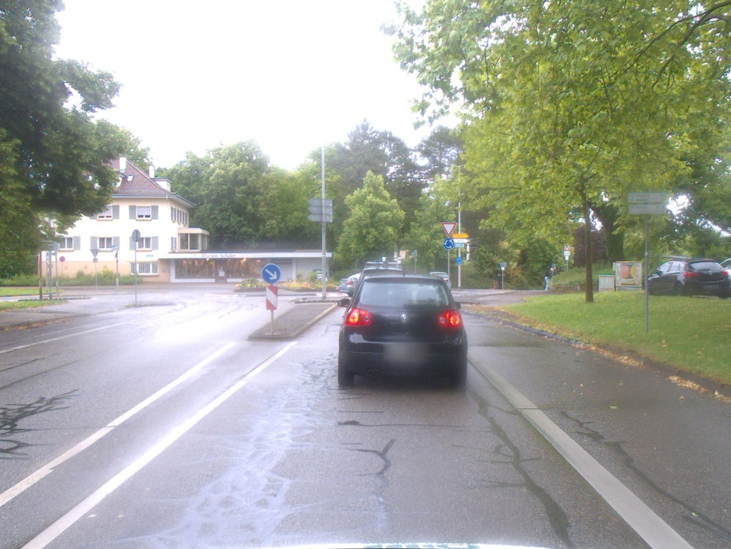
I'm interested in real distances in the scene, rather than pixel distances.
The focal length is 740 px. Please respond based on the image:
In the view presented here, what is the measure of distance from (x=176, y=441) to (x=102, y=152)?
2347cm

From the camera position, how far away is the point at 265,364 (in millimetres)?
11972

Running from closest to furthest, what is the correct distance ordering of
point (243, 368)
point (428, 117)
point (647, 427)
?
point (647, 427) < point (243, 368) < point (428, 117)

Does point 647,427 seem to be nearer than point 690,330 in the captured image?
Yes

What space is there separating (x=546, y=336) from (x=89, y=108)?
1662cm

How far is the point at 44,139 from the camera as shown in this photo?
931 inches

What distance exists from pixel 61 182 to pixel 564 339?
1857 centimetres

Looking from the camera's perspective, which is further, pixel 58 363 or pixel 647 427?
pixel 58 363

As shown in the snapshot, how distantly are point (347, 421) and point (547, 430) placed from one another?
1.99 m

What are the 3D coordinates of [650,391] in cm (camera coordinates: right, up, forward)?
(387, -151, 991)

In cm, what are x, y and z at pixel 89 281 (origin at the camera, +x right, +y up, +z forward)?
(-2852, -71, 7710)

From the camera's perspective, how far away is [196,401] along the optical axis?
8.48 m

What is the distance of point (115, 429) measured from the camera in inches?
280

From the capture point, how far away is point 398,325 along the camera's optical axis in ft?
30.1

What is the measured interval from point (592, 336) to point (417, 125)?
21.6ft

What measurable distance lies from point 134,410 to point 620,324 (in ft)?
42.2

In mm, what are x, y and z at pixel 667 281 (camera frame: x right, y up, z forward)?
(11549, -266, 27958)

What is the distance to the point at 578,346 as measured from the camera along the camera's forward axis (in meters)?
15.7

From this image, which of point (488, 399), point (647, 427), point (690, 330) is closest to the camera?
point (647, 427)

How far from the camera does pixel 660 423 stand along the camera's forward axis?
765 cm

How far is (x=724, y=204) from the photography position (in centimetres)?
3928

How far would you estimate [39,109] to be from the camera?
2333 centimetres

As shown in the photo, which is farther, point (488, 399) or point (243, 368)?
point (243, 368)
